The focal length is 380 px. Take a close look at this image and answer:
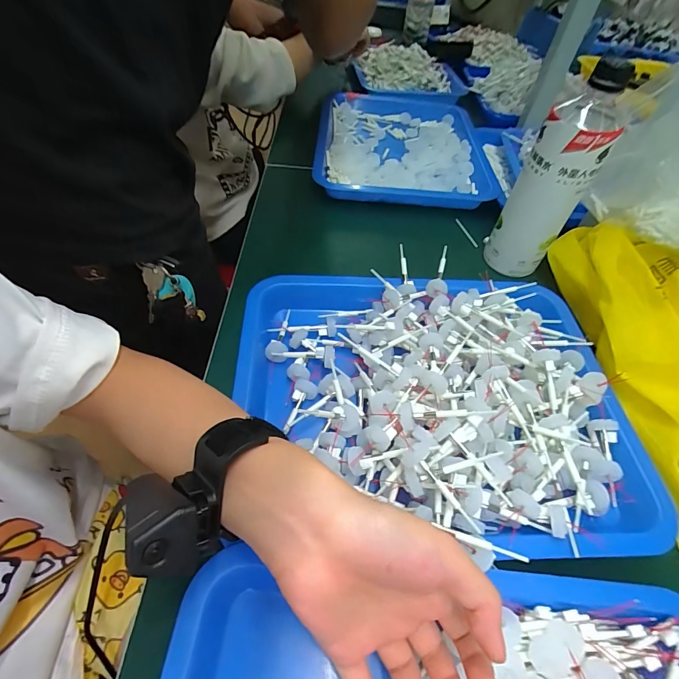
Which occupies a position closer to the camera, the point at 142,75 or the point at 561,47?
the point at 142,75

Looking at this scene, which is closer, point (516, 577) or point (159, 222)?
point (516, 577)

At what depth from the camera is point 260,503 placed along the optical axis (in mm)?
191

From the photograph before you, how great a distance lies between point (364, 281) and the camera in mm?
405

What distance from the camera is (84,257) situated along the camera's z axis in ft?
1.115

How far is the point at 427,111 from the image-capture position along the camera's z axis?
724 millimetres

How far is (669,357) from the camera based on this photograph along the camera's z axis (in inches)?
12.66

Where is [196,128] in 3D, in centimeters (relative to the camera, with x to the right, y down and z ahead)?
(-25.8, -38.0, 68.4)

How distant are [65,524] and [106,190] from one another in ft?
0.909

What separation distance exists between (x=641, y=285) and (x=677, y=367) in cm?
8.2

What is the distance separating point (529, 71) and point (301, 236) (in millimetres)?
609

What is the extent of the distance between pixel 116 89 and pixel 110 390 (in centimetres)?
21.6

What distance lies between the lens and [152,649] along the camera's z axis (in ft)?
0.788

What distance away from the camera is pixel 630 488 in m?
0.299

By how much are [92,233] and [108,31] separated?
14.5 centimetres

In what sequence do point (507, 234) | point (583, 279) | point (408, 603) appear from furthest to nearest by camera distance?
1. point (507, 234)
2. point (583, 279)
3. point (408, 603)

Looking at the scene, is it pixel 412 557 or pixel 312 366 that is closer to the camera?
pixel 412 557

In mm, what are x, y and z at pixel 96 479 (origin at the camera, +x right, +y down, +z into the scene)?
(-281, 162, 440)

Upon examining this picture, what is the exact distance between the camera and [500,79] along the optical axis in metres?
0.757

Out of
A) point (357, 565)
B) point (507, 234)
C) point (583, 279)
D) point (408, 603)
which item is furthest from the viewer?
point (507, 234)

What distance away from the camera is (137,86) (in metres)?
0.271

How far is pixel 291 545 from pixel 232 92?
688mm

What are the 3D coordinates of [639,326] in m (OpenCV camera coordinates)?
(0.264, -0.011, 0.334)
